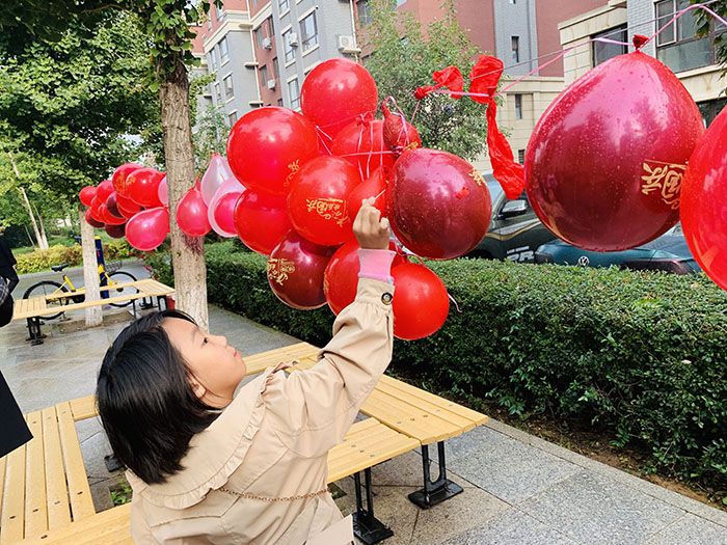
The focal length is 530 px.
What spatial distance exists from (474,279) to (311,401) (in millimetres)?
3801

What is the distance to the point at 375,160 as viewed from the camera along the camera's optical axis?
6.66 feet

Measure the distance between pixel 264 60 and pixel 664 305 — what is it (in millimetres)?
33543

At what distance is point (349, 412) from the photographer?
1.27m

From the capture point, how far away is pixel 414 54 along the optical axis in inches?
623

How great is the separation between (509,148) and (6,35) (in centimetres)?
861

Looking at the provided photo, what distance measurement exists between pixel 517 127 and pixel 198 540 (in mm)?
23182

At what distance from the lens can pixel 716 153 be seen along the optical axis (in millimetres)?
993

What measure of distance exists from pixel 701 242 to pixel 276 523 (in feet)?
3.67

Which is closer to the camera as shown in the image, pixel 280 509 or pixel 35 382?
pixel 280 509

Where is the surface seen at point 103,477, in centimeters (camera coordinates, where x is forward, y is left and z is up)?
(428, 209, -165)

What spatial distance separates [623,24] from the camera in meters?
15.8

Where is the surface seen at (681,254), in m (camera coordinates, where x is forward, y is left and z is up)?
(5.87, -3.51, 0.19)

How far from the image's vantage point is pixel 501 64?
5.00 ft

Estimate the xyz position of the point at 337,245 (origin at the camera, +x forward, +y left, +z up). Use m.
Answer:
(2.21, 0.11, 0.11)

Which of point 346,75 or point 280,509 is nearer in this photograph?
point 280,509

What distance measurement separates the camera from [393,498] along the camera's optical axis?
11.8ft

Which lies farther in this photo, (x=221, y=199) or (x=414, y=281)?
(x=221, y=199)

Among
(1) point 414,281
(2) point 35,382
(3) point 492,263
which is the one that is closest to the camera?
(1) point 414,281

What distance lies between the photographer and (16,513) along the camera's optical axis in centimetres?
280

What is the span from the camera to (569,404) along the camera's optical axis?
3.95 meters

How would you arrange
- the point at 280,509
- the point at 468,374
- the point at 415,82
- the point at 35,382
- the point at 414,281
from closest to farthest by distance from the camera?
the point at 280,509 < the point at 414,281 < the point at 468,374 < the point at 35,382 < the point at 415,82

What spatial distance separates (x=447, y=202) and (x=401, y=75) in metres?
14.9
